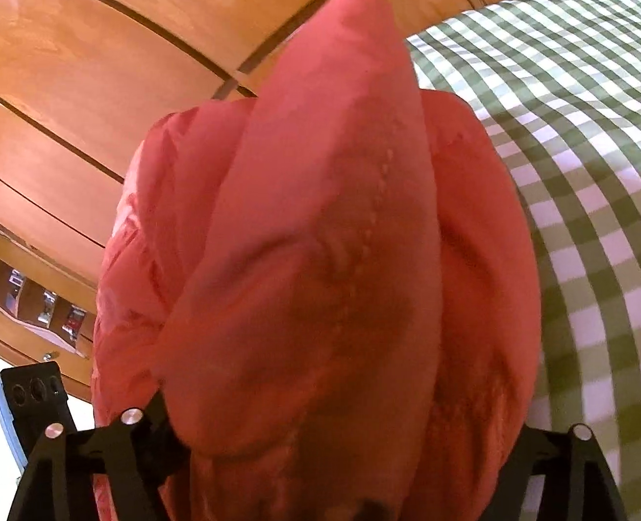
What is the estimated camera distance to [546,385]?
0.093 meters

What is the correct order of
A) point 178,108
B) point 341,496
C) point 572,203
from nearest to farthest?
point 341,496 → point 572,203 → point 178,108

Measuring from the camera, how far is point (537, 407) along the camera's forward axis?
91 millimetres

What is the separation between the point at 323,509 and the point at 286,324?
46mm

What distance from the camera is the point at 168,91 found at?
42.3 centimetres

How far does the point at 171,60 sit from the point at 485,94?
0.459m

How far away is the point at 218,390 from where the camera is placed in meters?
0.066

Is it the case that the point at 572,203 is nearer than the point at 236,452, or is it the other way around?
the point at 236,452

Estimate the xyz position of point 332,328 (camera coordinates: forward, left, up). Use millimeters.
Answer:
(64, -3, -15)

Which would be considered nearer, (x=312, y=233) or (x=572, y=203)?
(x=312, y=233)

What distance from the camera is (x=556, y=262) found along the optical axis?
0.116 m

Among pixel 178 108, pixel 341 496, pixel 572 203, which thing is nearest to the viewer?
pixel 341 496

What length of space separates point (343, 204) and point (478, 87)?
0.867 ft

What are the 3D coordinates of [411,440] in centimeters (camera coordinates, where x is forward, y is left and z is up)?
(5.8, -2.1, -4.1)

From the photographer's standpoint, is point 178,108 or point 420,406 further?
point 178,108

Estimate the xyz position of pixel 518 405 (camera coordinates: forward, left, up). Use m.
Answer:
(0.057, -0.049, -0.035)

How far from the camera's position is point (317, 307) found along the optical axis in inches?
2.52

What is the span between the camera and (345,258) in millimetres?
66

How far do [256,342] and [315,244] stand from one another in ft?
0.084

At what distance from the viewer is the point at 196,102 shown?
45.0 centimetres

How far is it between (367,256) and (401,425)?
0.039 metres

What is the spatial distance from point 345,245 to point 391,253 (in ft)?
0.036

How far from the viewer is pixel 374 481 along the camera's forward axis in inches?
2.12
